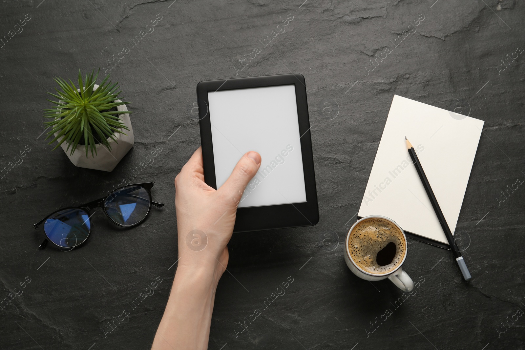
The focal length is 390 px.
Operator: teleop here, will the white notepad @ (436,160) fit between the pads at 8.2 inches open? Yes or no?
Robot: yes
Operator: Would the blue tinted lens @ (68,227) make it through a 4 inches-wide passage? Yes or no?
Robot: yes
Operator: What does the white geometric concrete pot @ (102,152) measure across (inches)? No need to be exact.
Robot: roughly 3 inches
